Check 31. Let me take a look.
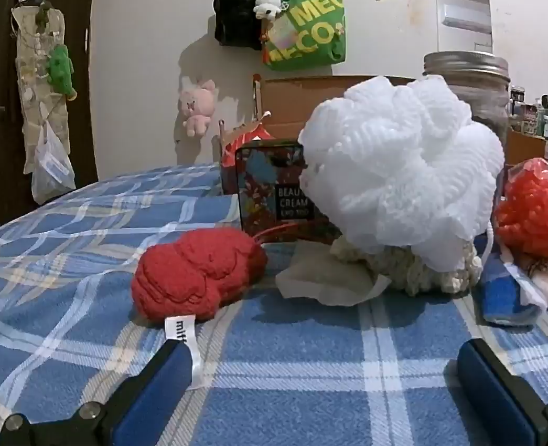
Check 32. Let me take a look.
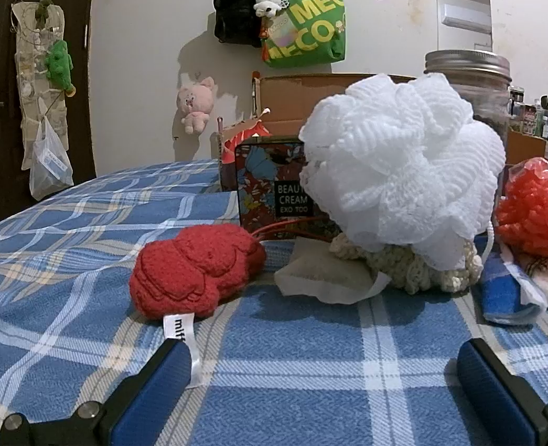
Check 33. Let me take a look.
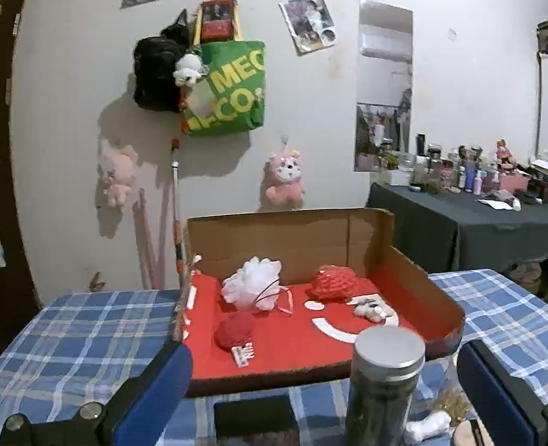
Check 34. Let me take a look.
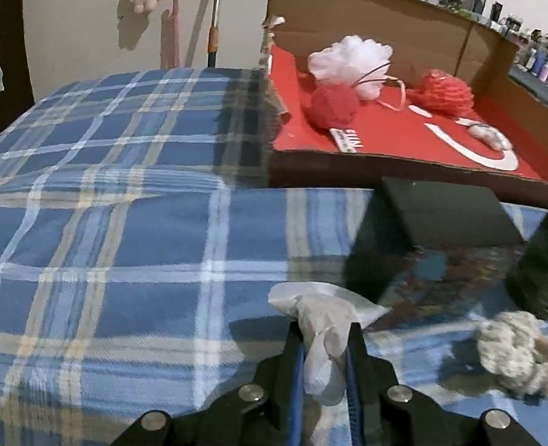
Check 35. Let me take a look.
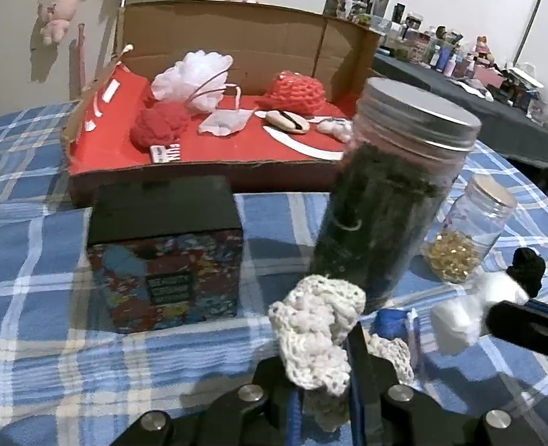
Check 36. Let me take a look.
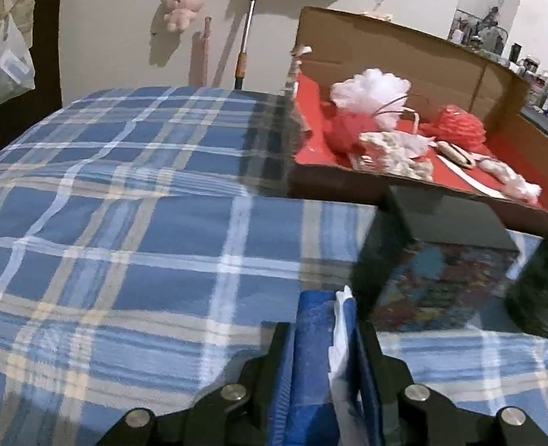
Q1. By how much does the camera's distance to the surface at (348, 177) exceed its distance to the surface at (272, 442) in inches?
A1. 5.7

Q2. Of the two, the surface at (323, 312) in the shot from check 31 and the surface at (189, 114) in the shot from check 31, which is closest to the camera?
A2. surface at (323, 312) in the shot from check 31

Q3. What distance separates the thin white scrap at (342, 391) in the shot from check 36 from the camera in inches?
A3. 3.7

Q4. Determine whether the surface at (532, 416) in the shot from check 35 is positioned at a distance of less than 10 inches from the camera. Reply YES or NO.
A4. YES

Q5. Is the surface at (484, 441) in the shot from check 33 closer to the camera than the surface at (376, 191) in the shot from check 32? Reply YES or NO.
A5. NO

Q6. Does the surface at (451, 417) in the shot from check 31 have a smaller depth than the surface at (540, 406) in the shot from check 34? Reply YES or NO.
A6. YES

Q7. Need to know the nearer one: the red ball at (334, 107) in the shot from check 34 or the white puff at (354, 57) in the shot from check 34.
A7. red ball

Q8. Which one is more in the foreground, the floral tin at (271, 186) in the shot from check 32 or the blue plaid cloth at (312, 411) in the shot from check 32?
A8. blue plaid cloth

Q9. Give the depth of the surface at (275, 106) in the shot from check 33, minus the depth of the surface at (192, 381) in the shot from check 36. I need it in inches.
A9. 48.9

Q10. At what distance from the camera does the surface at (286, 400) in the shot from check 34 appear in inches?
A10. 2.9

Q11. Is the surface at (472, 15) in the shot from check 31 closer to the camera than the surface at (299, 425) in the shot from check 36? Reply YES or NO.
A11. NO

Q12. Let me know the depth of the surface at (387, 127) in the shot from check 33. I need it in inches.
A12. 57.0

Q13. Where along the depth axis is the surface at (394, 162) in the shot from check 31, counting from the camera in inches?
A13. 4.2

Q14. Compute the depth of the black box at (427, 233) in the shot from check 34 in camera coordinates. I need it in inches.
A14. 4.3

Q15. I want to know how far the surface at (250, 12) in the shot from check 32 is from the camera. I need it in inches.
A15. 42.3

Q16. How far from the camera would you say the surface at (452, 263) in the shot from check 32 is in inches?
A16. 4.7

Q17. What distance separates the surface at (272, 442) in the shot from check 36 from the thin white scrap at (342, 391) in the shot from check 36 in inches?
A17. 1.4

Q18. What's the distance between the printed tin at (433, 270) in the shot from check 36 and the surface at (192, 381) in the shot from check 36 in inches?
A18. 4.6

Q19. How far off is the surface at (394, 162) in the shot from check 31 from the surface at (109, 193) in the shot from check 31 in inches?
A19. 17.1

